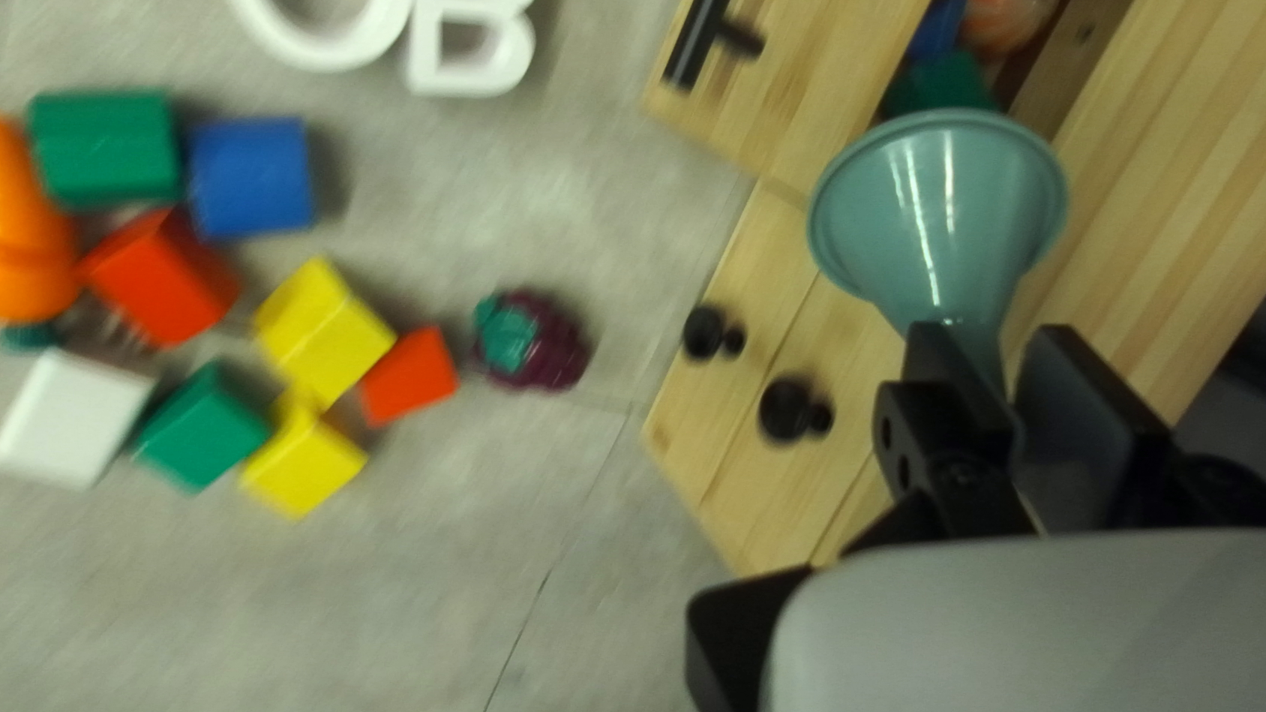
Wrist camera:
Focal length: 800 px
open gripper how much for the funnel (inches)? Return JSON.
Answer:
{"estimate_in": 1.8}
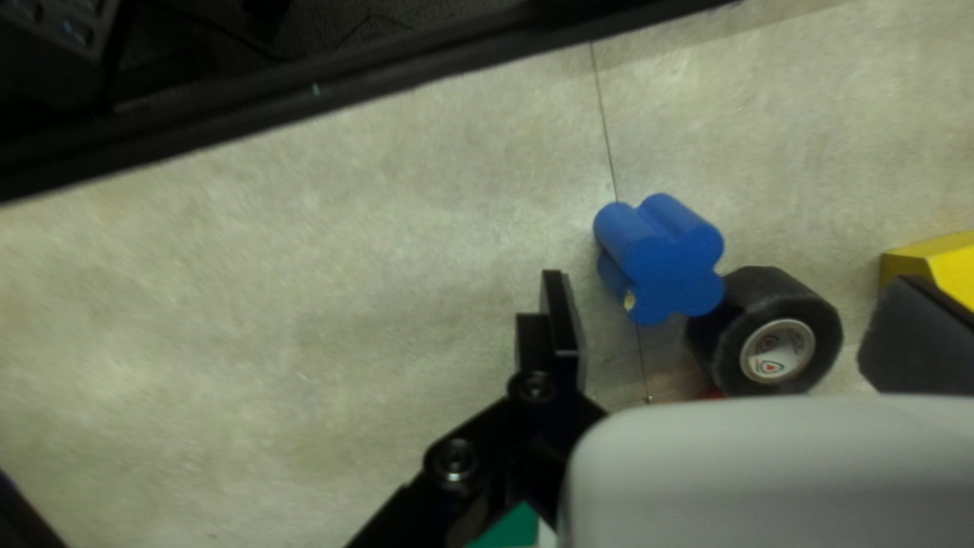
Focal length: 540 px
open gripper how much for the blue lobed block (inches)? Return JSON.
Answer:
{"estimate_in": 2.1}
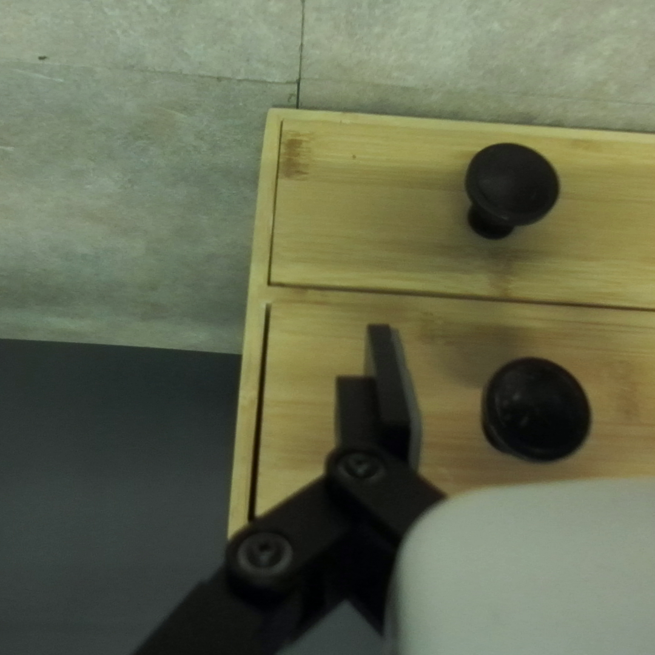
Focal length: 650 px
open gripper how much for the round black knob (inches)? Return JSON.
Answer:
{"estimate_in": 1.1}
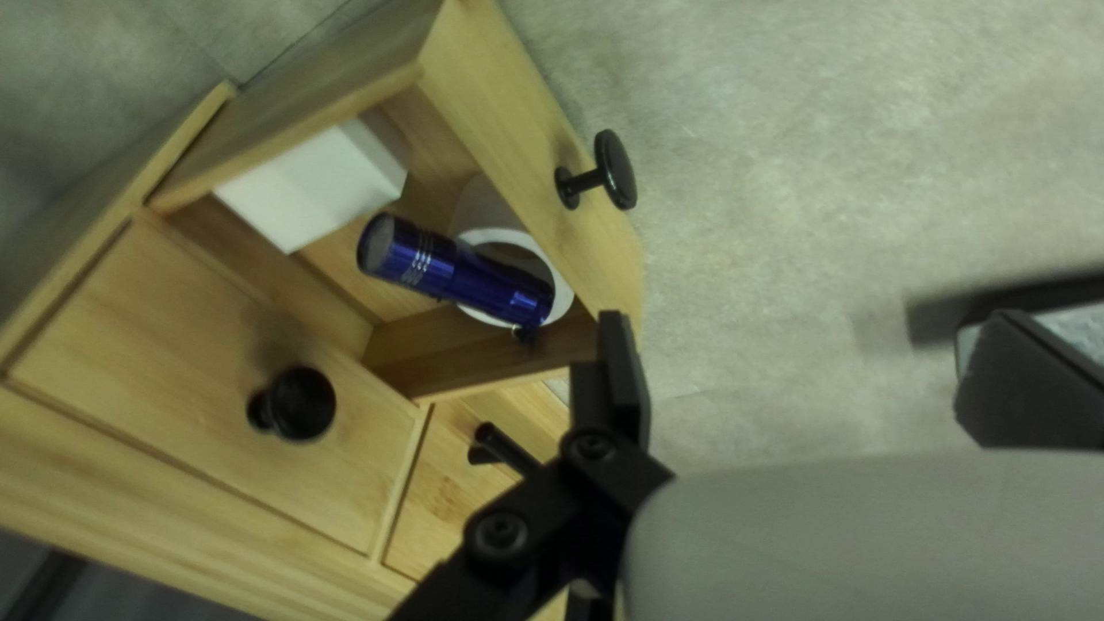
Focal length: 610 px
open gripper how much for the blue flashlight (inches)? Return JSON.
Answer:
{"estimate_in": 0.9}
